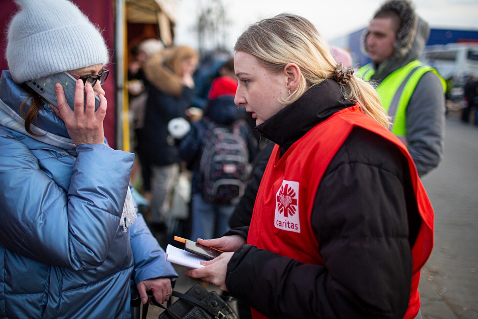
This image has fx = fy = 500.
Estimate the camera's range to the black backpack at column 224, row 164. The estimated depth of the black backpack at column 224, row 164 from the camera is 2.32 m.
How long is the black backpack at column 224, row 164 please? The true length of the black backpack at column 224, row 164, not its pixel size, is 0.36 m.
